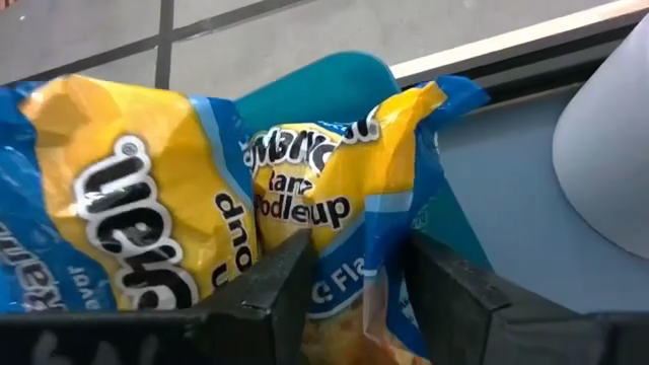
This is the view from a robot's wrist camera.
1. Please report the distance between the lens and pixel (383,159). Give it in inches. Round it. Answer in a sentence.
From the lens, pixel (383,159) is about 3 in away.
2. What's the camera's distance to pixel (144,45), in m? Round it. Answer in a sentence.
The distance from the camera to pixel (144,45) is 1.27 m.
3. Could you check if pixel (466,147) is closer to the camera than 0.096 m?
nope
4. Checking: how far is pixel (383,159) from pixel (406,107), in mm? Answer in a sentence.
Taking depth into account, pixel (383,159) and pixel (406,107) are 15 mm apart.
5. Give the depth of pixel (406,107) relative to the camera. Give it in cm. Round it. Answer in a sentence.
Looking through the camera, pixel (406,107) is about 9 cm away.
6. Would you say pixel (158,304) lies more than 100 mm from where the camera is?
nope
